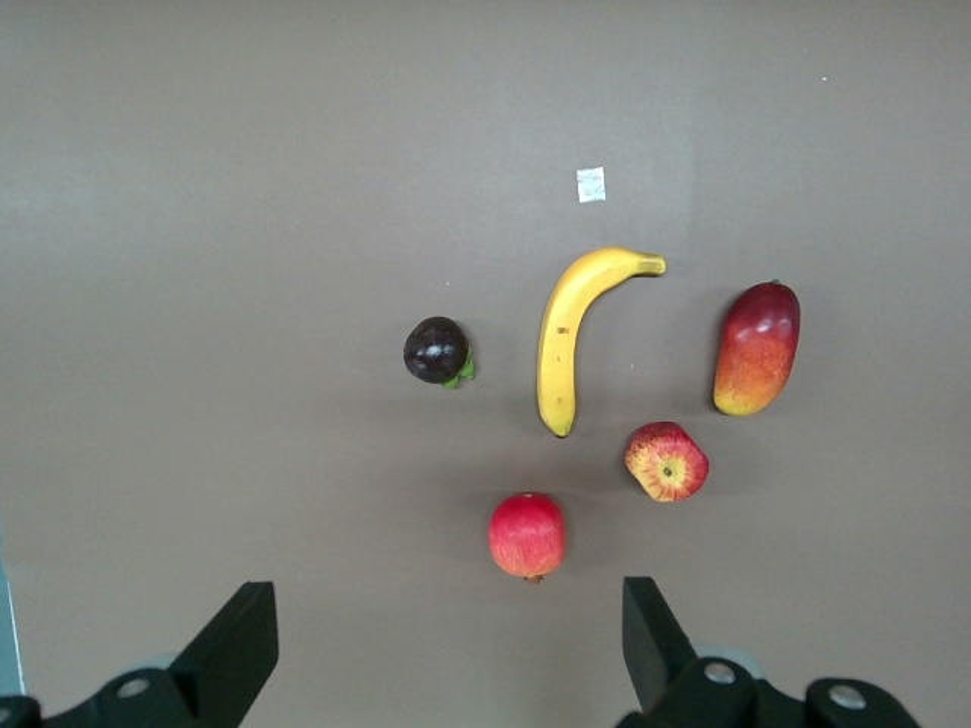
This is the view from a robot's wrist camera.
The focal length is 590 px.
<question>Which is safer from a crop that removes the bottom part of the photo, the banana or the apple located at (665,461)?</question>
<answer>the banana</answer>
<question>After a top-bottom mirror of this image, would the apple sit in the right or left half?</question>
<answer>right</answer>
